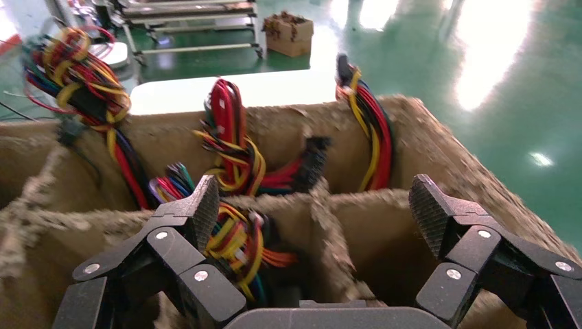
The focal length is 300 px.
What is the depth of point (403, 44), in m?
3.155
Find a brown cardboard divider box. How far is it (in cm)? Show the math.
Pixel: (287, 29)
Edges: (263, 26), (311, 42)
Apparent size = sqrt((311 - 263)**2 + (42 - 26)**2) = 51 px
Actual size ~ 47.0 cm
Distance from the camera = focal length * actual size / apparent size = 300 * 47.0 / 51 = 276.5 cm
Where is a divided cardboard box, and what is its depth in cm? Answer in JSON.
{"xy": [69, 217], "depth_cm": 18.5}
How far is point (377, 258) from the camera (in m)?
0.235
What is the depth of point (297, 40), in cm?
265.3
